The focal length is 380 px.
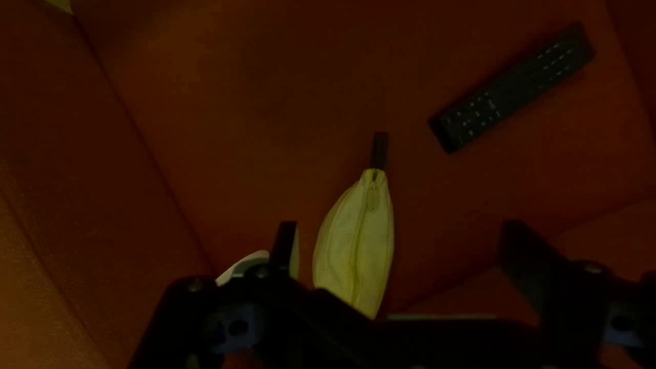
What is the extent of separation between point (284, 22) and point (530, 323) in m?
0.40

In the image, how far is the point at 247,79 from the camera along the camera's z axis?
0.43 metres

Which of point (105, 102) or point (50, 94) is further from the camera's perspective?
point (105, 102)

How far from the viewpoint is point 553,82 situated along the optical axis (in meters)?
0.41

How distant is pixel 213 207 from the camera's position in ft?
1.48

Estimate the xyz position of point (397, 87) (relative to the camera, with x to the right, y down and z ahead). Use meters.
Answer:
(0.076, -0.111, 0.424)

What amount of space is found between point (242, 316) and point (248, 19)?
15.22 inches

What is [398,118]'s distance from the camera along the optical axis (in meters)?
0.43

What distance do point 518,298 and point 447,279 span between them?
0.279 ft

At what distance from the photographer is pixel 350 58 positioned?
16.61 inches

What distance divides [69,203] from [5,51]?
0.13 m

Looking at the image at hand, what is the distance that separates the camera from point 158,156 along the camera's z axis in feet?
1.47

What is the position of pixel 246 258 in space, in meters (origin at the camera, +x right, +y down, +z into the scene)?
(-0.098, 0.085, 0.443)

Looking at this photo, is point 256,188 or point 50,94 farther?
point 256,188

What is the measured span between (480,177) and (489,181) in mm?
11

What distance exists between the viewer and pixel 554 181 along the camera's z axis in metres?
0.44

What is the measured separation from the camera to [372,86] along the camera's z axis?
42.5 cm

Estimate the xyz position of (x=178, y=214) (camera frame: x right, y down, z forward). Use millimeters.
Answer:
(-182, 34, 451)

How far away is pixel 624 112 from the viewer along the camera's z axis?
1.422ft

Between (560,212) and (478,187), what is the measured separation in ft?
0.35

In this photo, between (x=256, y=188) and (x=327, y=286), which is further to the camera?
(x=256, y=188)
